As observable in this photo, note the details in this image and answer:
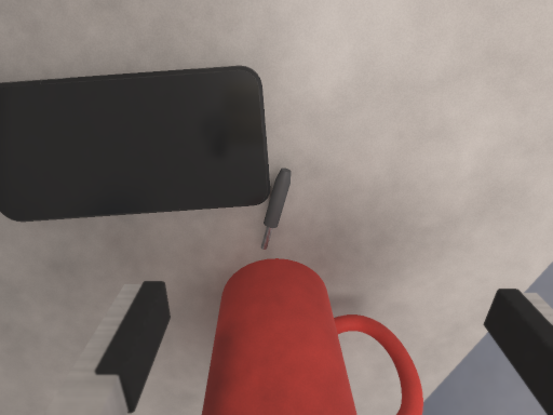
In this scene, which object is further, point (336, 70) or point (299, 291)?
point (299, 291)

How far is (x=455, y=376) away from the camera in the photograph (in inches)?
25.66

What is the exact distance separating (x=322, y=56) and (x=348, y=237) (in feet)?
0.355

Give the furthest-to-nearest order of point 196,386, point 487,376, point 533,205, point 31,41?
point 487,376 > point 196,386 > point 533,205 > point 31,41

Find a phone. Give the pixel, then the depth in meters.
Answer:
[133, 144], 0.177 meters

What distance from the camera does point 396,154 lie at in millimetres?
193

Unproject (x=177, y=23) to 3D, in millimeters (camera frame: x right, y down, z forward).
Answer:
(-47, -87, 160)

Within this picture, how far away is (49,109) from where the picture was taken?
168 mm

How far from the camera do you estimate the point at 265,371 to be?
0.148 meters

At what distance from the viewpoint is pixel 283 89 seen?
0.175m

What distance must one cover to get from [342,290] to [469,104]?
0.453 ft

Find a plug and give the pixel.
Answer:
(275, 203)

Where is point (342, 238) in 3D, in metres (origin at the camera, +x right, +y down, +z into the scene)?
(0.043, 0.020, 0.217)

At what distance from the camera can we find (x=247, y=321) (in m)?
0.178

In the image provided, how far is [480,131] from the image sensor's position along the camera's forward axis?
18.8 cm

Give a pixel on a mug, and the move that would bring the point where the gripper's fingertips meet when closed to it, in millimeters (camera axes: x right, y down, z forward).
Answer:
(291, 347), offset (-11, 34, 46)

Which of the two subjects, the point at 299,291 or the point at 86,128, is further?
the point at 299,291

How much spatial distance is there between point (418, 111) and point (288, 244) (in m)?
0.108

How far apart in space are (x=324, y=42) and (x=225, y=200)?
9.7 cm

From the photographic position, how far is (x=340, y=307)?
244 mm
